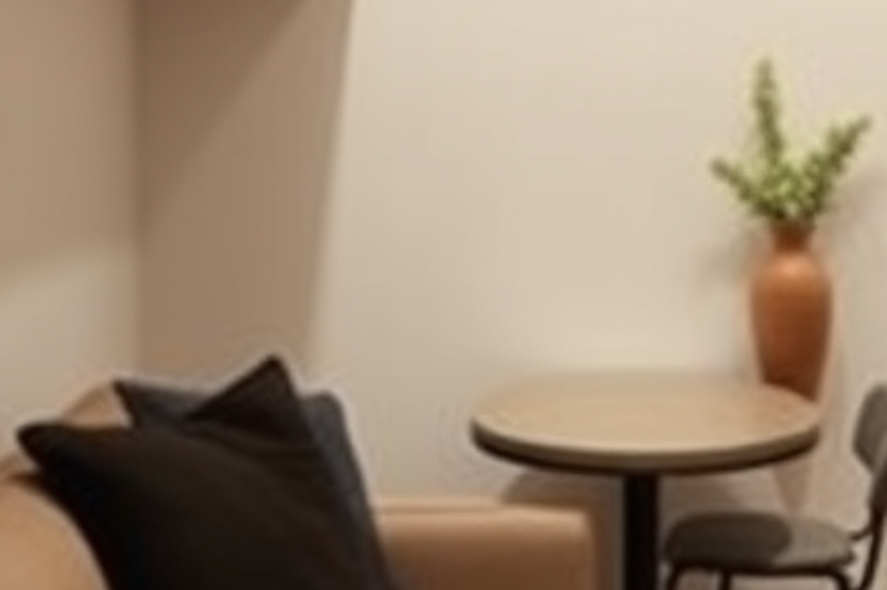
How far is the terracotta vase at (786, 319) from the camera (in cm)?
403.1
